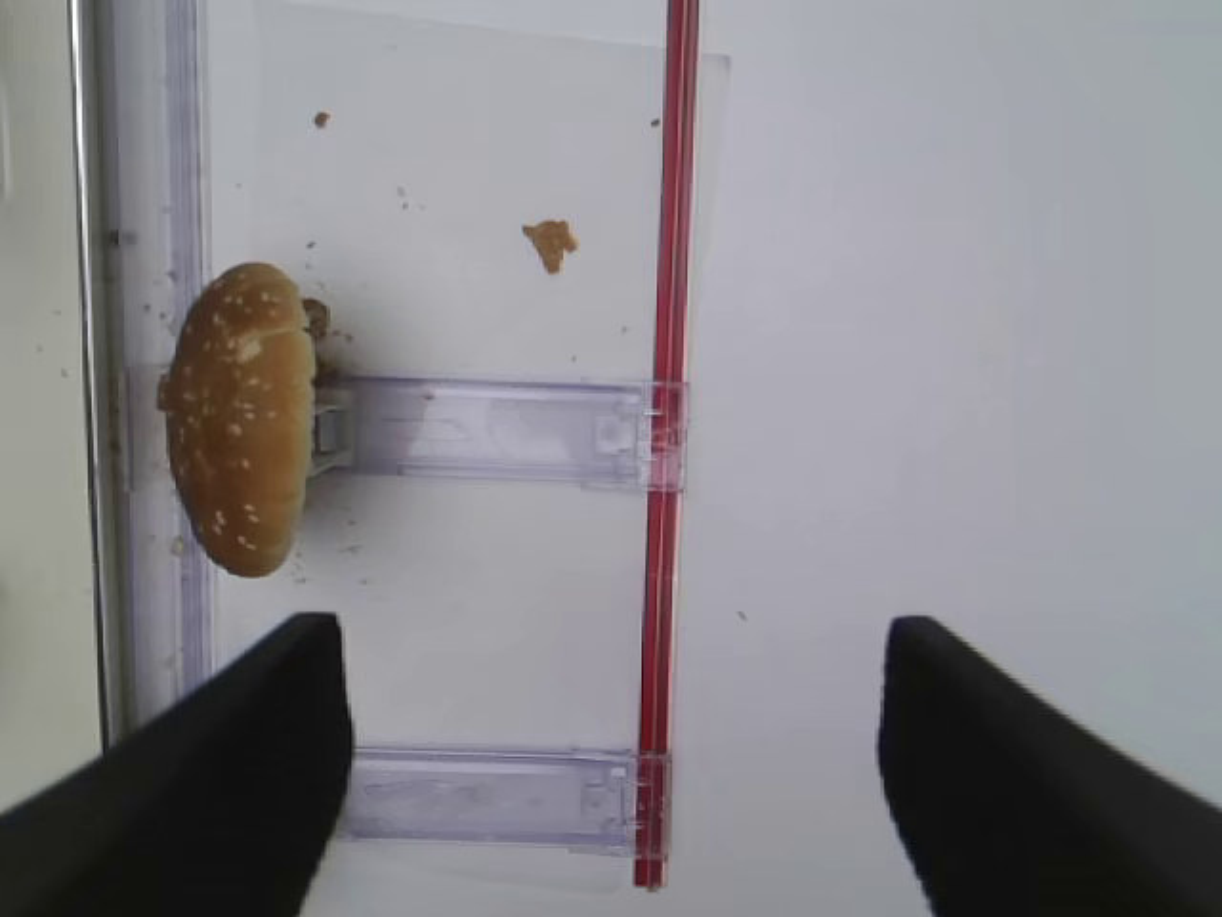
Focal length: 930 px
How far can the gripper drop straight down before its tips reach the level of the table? 20.6 cm.
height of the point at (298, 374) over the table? 7.8 cm.
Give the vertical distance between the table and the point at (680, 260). 0.0 cm.
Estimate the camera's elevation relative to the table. 32.0 cm.
